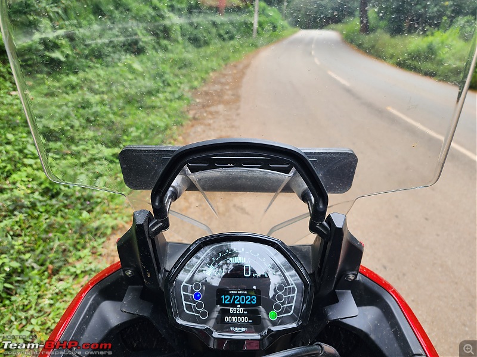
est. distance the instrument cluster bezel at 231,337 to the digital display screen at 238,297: 4.8 centimeters
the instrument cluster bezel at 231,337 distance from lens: 60.2 centimeters
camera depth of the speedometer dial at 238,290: 61.8 centimeters
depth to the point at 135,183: 69.4 centimeters
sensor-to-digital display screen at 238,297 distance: 61.5 centimeters
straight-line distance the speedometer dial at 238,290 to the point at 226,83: 27.1 centimeters
